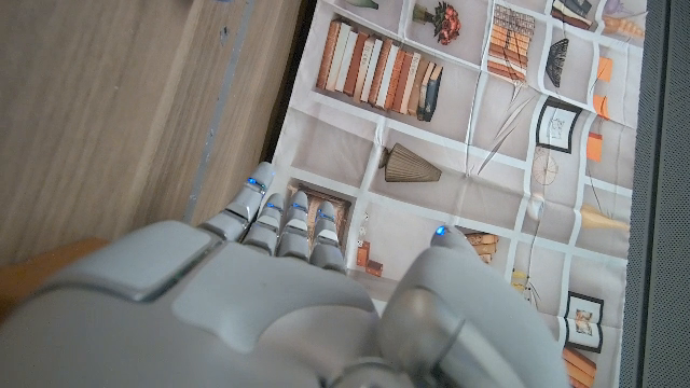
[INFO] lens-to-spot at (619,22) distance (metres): 0.611
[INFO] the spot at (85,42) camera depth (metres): 0.106
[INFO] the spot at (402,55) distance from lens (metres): 0.508
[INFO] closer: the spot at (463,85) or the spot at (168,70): spot at (168,70)
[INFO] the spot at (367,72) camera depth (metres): 0.496
